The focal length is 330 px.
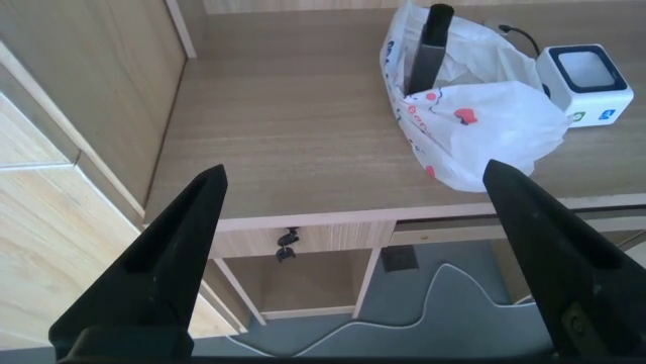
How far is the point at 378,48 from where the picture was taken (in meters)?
0.601

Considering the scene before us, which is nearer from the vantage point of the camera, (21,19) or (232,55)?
(21,19)

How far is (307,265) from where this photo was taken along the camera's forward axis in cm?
97.0

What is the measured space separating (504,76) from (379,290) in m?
0.748

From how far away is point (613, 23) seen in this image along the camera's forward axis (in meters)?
0.667

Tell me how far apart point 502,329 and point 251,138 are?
3.177 feet

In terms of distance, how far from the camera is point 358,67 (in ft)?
1.866

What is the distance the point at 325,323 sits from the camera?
101.0cm

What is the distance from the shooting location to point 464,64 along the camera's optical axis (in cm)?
55.2

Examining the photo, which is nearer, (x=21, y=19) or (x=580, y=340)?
(x=580, y=340)

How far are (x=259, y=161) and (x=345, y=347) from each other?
0.736 metres

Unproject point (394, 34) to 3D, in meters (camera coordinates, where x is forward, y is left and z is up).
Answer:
(0.475, -0.106, 0.224)

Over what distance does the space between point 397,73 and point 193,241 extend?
16.23 inches

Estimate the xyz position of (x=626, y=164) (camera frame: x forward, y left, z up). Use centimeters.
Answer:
(45.7, -42.5, 3.8)

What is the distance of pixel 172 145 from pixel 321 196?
0.745 feet

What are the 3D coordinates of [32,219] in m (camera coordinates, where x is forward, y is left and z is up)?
(0.383, 0.331, -0.032)

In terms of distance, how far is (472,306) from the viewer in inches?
40.75

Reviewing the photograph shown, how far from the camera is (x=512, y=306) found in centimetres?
103.5

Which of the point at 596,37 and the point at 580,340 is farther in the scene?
the point at 596,37

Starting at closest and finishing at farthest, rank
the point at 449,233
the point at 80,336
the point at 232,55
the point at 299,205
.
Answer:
1. the point at 80,336
2. the point at 299,205
3. the point at 449,233
4. the point at 232,55

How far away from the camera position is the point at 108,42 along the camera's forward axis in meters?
0.355

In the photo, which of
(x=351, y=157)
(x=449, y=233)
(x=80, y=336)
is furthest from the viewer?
(x=449, y=233)

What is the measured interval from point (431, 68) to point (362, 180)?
0.190 metres
